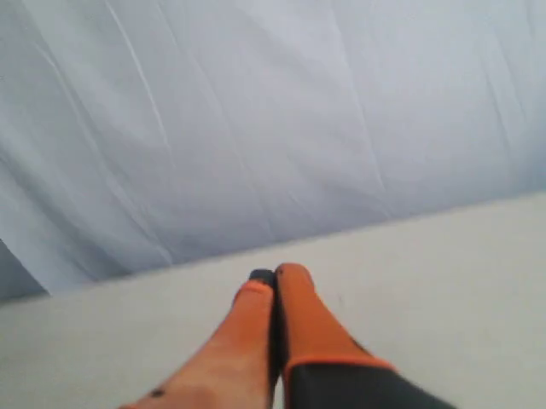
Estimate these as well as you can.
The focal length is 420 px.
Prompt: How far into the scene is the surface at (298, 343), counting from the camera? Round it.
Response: Roughly 3in.

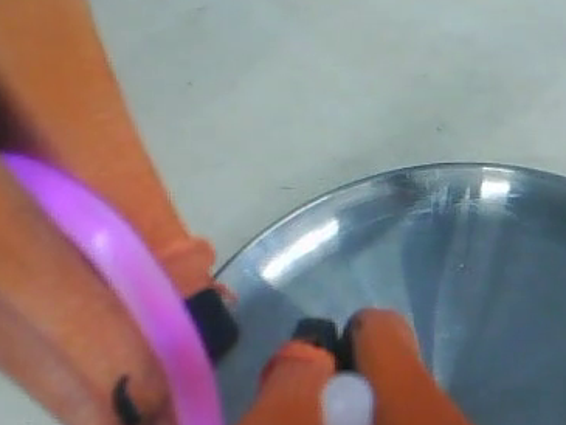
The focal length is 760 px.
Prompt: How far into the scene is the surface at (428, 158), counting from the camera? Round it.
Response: Roughly 16in.

